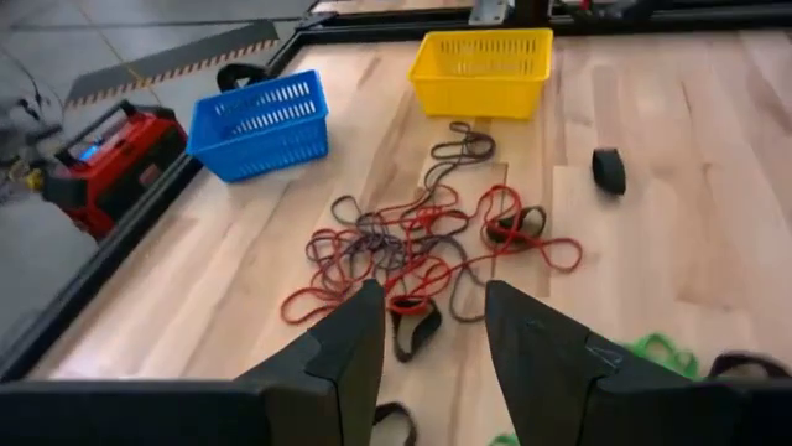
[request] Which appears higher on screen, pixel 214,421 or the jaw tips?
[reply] the jaw tips
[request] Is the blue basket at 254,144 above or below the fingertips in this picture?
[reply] above
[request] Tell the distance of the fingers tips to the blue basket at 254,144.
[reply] 365 mm
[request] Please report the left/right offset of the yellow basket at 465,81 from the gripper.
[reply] 59 mm to the right
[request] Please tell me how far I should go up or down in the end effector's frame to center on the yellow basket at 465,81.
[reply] 55 mm up
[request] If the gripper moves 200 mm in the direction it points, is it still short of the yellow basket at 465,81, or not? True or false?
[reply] true
